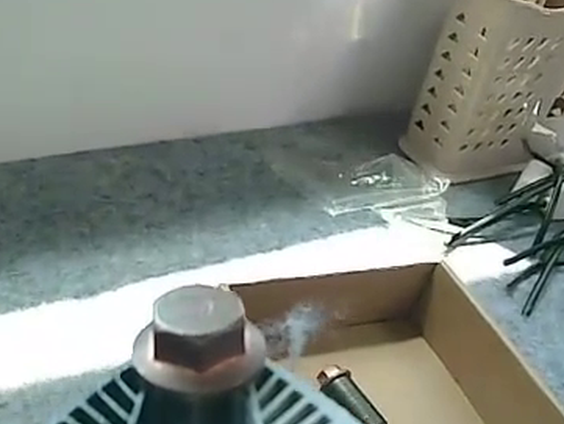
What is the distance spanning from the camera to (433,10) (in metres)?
0.655

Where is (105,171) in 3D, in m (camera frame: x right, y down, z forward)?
(-0.132, -0.031, 0.520)

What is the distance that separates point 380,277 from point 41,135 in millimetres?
264

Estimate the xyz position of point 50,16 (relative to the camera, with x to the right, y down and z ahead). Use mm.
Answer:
(-151, -127, 457)

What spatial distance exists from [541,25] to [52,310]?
40.9 cm

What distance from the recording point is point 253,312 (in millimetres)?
402

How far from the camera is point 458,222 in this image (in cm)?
56.0

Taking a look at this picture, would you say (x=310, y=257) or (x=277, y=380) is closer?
(x=277, y=380)

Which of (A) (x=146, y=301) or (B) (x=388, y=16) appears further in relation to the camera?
(B) (x=388, y=16)

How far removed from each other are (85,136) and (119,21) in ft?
0.301

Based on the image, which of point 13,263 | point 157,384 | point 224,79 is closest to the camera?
point 157,384

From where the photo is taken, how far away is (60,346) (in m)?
0.379

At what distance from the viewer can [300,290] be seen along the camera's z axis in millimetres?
407

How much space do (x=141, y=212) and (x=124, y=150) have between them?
76mm

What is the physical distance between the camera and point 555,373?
0.464 m

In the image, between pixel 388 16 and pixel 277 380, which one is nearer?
pixel 277 380

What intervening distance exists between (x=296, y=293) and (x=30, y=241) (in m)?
0.175

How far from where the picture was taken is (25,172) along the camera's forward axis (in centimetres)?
49.5

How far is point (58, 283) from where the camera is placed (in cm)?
41.7

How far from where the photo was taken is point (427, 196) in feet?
1.956

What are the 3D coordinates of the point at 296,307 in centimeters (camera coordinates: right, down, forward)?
(0.8, 5.6, 41.5)

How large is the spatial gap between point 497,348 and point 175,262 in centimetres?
20.2

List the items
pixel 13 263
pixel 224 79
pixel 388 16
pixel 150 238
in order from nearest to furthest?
pixel 13 263 < pixel 150 238 < pixel 224 79 < pixel 388 16
